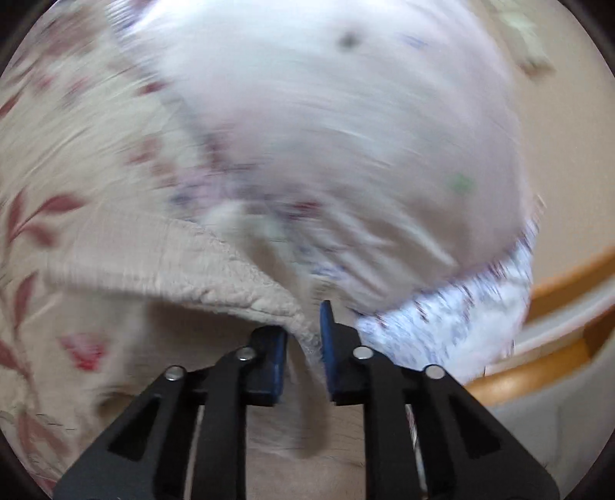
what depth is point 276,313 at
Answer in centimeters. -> 9.3
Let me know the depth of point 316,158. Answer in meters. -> 0.157
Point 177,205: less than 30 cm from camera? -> Yes
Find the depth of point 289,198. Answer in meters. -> 0.187
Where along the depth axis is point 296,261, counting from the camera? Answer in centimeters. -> 25.8
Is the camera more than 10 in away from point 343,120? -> No
